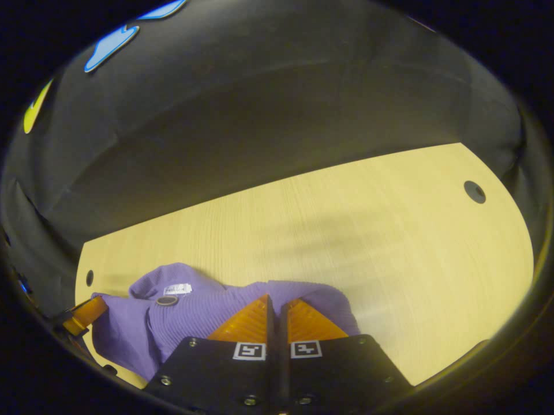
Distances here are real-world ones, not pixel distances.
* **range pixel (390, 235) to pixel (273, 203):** 8 inches
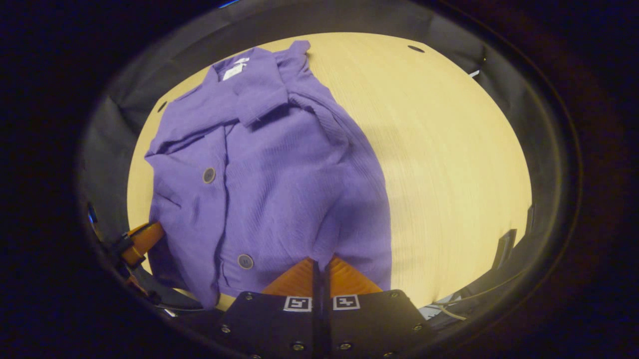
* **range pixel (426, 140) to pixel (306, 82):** 7 inches
